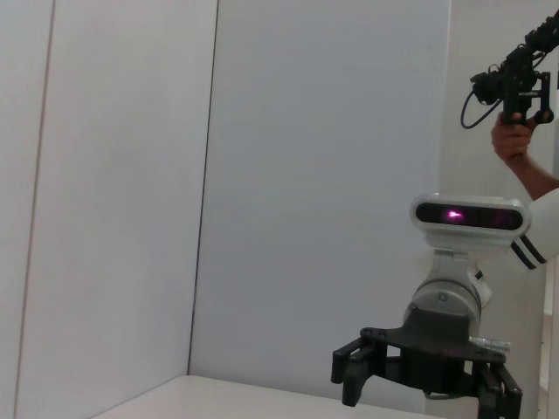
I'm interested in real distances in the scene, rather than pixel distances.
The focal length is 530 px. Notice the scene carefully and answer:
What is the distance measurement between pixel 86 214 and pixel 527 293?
53.75 inches

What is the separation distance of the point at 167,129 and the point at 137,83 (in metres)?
0.088

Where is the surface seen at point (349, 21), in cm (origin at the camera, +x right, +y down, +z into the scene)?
(11.8, -29.7, 83.2)

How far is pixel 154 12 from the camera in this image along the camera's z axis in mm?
704

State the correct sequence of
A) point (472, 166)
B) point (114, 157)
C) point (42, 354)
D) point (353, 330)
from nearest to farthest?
1. point (42, 354)
2. point (114, 157)
3. point (353, 330)
4. point (472, 166)

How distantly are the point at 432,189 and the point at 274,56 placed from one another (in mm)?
325

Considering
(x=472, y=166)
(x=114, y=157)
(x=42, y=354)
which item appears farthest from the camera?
(x=472, y=166)

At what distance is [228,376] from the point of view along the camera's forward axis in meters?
0.807

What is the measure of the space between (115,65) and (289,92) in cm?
30.0

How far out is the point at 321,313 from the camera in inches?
31.02

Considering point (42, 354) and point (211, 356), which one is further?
point (211, 356)

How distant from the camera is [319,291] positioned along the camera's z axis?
79.3cm

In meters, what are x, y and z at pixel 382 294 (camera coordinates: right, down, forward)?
(0.157, 0.120, 0.772)

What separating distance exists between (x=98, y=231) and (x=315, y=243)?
0.330 meters

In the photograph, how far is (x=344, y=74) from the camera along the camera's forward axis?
2.702ft

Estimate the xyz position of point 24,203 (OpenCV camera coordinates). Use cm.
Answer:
(-23.1, -0.8, 49.8)

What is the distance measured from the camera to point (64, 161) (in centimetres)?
54.7

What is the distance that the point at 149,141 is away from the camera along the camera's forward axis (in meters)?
0.699

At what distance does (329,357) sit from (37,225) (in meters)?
0.450

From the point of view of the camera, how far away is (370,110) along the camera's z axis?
0.808 metres

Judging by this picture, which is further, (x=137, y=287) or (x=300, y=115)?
(x=300, y=115)

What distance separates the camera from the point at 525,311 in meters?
1.548
